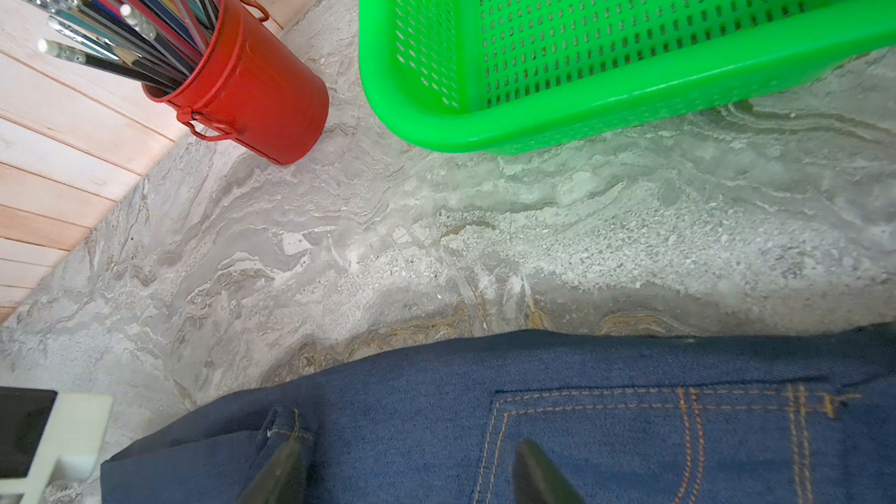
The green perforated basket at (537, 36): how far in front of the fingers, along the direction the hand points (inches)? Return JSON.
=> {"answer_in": 9.2}
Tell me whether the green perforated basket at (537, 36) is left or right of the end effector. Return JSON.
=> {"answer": "right"}
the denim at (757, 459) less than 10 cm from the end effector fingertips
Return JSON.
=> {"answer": false}
